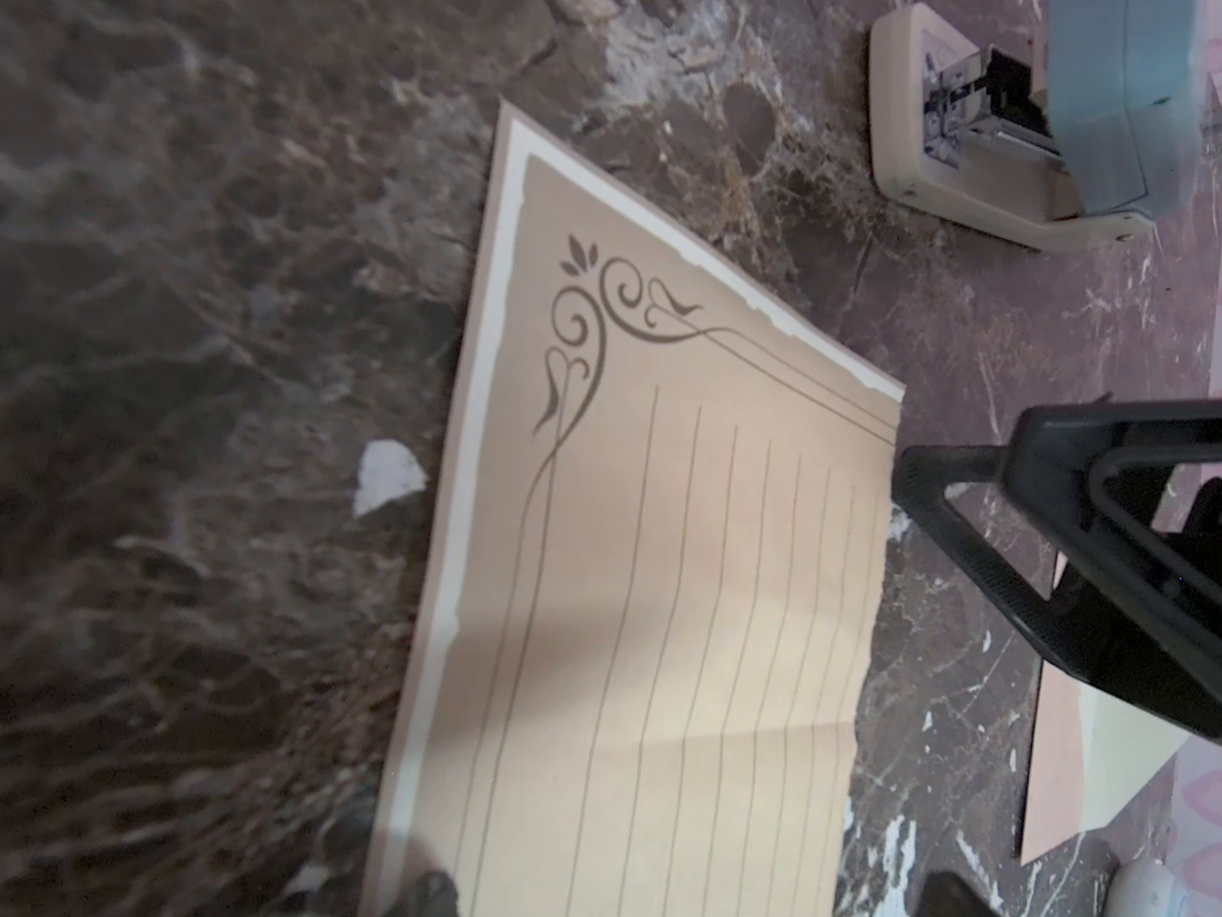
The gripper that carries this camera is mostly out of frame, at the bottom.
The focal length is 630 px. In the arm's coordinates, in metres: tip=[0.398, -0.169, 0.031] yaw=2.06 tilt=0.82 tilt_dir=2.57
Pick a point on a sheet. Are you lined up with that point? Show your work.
Sheet: pixel (622, 752)
Where the gripper would land if lowered straight down: (573, 838)
Offset right in the image: about 0.011 m
Offset up in the image: about 0.012 m
Image right, in the arm's axes = (cos(yaw), sin(yaw)) = (cos(2.06), sin(2.06)) = (-0.470, 0.883)
Image up, in the arm's axes = (-sin(yaw), cos(yaw)) = (-0.883, -0.470)
Move = offset right * image right + offset up * image up = 0.011 * (-0.470, 0.883) + 0.012 * (-0.883, -0.470) = (-0.016, 0.004) m
Target = tip + move = (0.398, -0.169) + (-0.016, 0.004) = (0.382, -0.165) m
Length of the move = sqrt((-0.016)^2 + 0.004^2) = 0.016 m
Lined up (within 0.02 m)? 0.016 < 0.02, so yes
